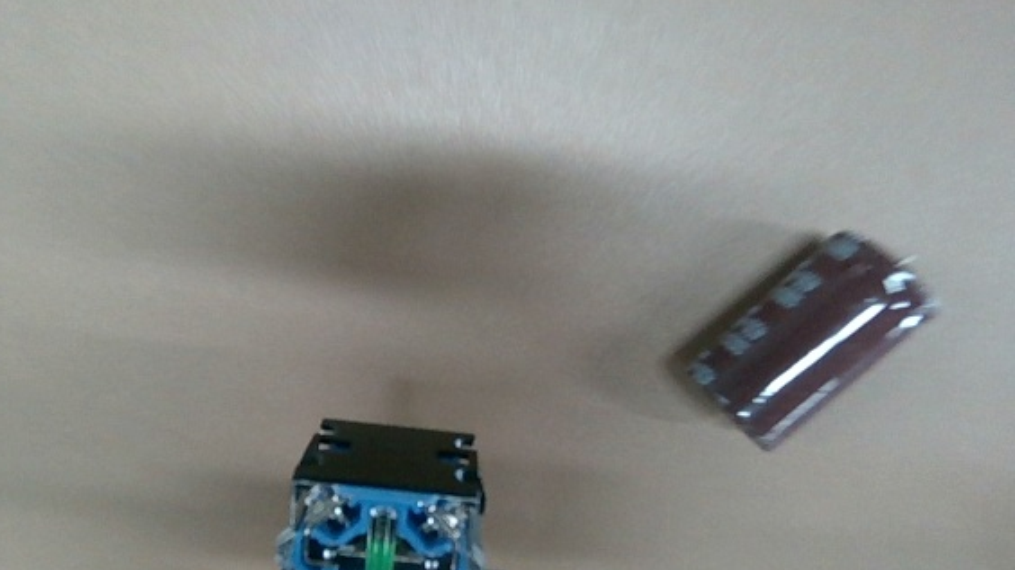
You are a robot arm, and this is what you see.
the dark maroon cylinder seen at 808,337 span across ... 1.3 inches
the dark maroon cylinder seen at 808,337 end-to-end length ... 2.1 inches
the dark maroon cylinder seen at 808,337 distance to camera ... 6.5 inches
